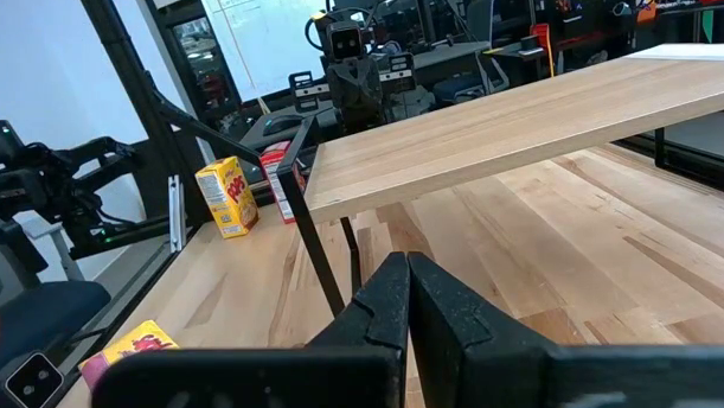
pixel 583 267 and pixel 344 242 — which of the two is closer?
pixel 583 267

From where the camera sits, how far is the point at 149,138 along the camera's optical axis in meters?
0.72

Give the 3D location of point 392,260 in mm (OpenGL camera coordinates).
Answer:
(8, -14, -97)

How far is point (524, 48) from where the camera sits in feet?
8.41

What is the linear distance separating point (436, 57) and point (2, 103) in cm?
211.5

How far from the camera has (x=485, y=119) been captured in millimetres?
344

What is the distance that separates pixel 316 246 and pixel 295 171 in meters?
0.05

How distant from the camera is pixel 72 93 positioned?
2250 millimetres

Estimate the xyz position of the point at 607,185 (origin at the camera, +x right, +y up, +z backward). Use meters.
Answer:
(0.306, 0.023, -0.466)

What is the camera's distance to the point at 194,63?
11.369ft

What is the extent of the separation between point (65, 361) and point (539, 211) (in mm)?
597

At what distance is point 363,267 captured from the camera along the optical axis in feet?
1.53

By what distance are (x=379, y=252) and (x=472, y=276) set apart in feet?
0.44

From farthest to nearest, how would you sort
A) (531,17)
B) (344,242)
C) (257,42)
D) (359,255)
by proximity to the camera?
(257,42) → (531,17) → (344,242) → (359,255)

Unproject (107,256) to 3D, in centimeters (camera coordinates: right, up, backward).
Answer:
(-53.9, -11.2, -82.4)

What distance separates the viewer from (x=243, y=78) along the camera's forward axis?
3473 mm

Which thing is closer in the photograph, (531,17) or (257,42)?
(531,17)

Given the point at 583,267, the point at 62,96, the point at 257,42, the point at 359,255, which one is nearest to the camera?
the point at 583,267

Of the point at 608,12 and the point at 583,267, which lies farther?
the point at 608,12

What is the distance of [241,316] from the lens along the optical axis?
44.4 centimetres

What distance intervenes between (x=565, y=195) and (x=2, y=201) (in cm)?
88.9

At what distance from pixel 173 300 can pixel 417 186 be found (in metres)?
0.42

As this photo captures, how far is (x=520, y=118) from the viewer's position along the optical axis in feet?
1.04
